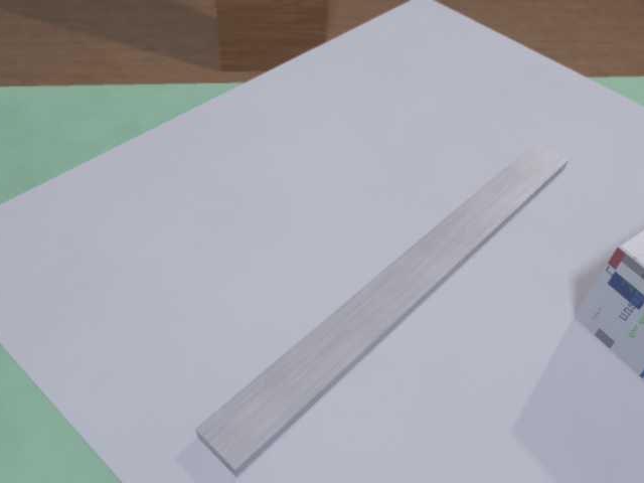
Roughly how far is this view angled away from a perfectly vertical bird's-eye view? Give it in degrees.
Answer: Approximately 41 deg
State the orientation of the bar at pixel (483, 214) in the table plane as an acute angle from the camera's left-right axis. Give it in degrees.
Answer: Approximately 46 deg
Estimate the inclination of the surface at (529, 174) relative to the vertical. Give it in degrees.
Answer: Approximately 90 deg
